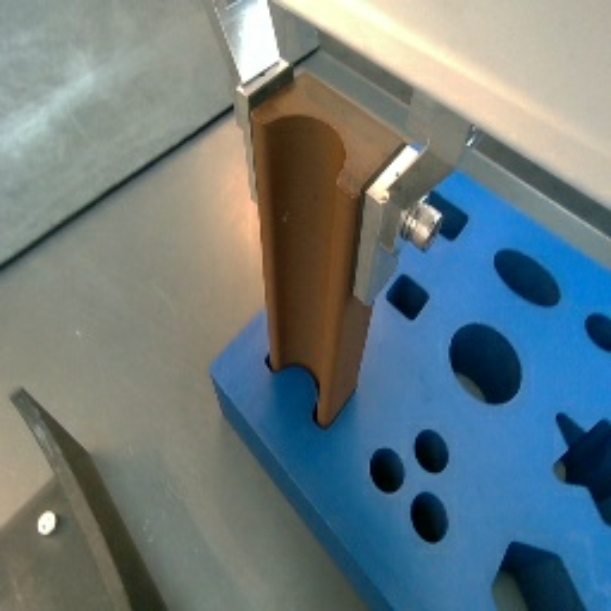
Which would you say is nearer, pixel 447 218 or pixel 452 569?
pixel 452 569

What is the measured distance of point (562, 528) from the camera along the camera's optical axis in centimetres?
18.2

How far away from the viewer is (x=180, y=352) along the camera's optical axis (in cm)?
28.3

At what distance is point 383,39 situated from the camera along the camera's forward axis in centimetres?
8.3

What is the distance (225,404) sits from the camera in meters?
0.24

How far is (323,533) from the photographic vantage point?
0.661ft

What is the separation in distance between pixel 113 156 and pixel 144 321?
14.7 cm

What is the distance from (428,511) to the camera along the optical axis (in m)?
0.20

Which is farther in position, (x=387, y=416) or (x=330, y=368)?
(x=387, y=416)

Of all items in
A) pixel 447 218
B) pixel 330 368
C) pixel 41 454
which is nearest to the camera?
pixel 330 368

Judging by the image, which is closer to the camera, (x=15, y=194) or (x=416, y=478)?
(x=416, y=478)

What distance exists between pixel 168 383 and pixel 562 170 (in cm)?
25.7

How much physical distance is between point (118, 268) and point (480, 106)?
0.31 metres

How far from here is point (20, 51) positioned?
32.5 cm

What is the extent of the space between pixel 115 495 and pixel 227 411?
8.1cm

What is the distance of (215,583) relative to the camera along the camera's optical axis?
215mm

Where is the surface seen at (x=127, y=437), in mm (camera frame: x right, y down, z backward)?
(-117, 68, -253)

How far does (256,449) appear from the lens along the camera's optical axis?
0.750 feet

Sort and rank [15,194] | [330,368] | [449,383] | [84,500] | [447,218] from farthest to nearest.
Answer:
[15,194] → [447,218] → [449,383] → [84,500] → [330,368]

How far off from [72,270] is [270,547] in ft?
0.79

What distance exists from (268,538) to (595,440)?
198 millimetres

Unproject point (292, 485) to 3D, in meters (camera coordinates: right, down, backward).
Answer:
(-0.003, 0.073, -0.201)

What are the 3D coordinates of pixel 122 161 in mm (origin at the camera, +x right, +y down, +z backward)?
(-173, -106, -364)
